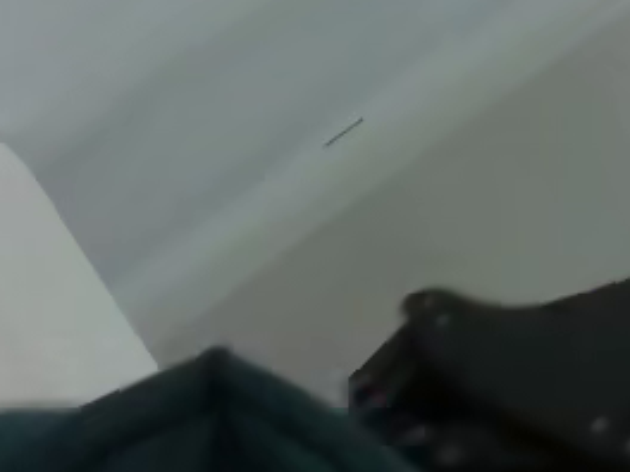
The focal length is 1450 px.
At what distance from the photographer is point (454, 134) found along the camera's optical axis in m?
1.588

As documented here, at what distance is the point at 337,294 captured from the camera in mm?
1619

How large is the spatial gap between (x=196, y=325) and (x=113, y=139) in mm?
700

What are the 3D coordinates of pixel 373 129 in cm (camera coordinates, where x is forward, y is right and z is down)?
(136.2, 5.5, -10.0)

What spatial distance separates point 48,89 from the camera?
82.7 centimetres

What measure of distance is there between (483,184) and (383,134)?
21.9cm

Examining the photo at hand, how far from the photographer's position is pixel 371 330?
1.615m

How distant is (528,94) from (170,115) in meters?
0.679

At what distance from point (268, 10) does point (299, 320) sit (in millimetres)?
756

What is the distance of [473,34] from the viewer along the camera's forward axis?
4.108 feet

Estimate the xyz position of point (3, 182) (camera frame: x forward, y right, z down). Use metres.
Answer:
(0.815, -0.174, -0.030)

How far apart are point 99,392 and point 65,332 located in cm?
3.7

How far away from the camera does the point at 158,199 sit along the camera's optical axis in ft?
3.760

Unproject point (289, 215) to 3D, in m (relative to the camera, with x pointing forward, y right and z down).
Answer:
(1.488, -0.026, -0.021)

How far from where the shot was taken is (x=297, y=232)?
157.8 centimetres

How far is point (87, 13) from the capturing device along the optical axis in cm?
76.2

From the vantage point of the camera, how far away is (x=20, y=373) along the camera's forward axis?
0.681m
